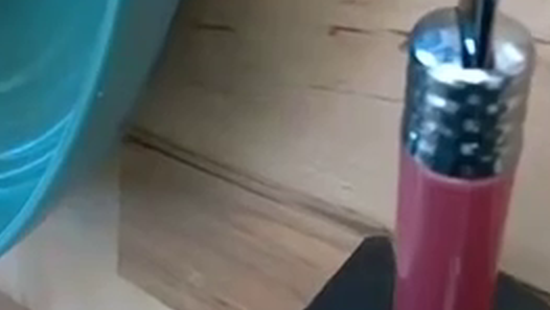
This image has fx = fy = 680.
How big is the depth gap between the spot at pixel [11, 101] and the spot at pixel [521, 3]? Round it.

6 cm

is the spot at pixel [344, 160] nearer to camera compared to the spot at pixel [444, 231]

No

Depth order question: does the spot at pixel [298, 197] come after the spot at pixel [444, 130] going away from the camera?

Yes

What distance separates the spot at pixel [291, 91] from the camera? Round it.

11 cm

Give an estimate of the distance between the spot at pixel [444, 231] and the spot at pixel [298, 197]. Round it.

6 cm

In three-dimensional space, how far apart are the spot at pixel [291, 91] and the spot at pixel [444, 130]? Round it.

6 cm

